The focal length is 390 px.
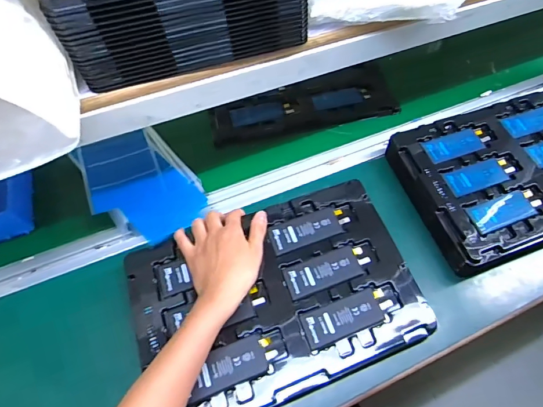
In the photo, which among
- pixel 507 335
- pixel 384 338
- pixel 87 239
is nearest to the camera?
pixel 384 338

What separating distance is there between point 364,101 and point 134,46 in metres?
0.415

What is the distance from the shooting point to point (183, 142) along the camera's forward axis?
2.103ft

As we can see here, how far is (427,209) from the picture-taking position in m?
0.540

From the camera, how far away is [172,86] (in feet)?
1.391

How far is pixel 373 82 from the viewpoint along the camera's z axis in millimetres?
717

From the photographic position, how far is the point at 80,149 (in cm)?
59.6

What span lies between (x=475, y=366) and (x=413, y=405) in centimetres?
19.5

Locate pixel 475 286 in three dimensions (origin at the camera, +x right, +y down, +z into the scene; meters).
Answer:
(0.275, 0.111, 0.498)

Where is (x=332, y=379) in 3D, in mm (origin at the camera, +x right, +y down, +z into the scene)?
(70, 198, 441)

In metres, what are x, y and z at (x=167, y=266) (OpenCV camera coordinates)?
(-0.128, 0.079, 0.515)

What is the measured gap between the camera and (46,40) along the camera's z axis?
346mm

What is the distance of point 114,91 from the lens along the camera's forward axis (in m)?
0.408

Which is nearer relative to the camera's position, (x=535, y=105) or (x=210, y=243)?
(x=210, y=243)

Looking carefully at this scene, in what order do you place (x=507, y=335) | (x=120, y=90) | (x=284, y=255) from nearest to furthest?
(x=120, y=90) < (x=284, y=255) < (x=507, y=335)

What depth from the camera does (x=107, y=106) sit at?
1.324 feet

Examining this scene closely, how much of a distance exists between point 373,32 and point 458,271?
1.095 feet

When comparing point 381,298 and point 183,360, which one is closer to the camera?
point 183,360

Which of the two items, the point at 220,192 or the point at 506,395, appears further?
the point at 506,395

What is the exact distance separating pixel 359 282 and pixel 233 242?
0.166 metres

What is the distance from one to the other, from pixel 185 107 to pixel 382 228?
0.298 metres

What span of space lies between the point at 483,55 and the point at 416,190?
1.231 ft

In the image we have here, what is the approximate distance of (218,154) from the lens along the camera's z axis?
66.2 cm
